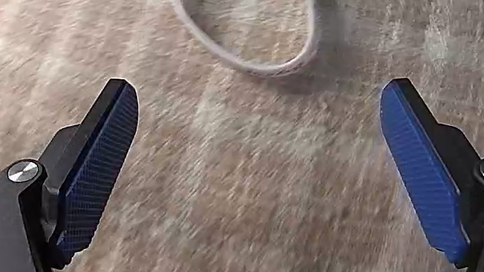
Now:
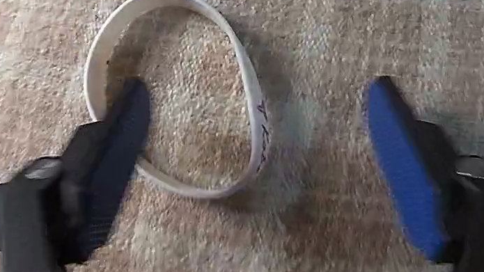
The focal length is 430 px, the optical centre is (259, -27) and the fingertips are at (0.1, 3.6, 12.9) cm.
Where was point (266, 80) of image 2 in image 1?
out of view
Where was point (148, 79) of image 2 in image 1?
out of view
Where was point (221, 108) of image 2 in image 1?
[282, 10]
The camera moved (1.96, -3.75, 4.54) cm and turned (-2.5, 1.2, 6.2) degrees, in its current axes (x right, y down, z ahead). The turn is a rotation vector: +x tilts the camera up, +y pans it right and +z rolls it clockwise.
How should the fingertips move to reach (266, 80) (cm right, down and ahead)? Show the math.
In image 1: out of view, so can't triangulate
Depth ≈ 13.9 cm
Right of the camera = (x - centre x) * depth / focal length = (266 - 259) * 13.9 / 430 = 0.2 cm
Down from the camera = (y - centre y) * depth / focal length = (80 - (-27)) * 13.9 / 430 = 3.5 cm
Offset = (right, down, depth) - fingertips = (0.2, 3.5, 13.9) - (0.1, 3.6, 12.9) = (0.1, -0.1, 1.0) cm
Between the fingers? maybe
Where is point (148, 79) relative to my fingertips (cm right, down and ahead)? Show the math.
In image 1: out of view, so can't triangulate
Depth ≈ 14.5 cm
Right of the camera ≈ -3.9 cm
Down from the camera ≈ 3.7 cm
Offset = (right, down, depth) - fingertips = (-3.9, 3.7, 14.5) - (0.1, 3.6, 12.9) = (-4.0, 0.1, 1.6) cm
Between the fingers? no
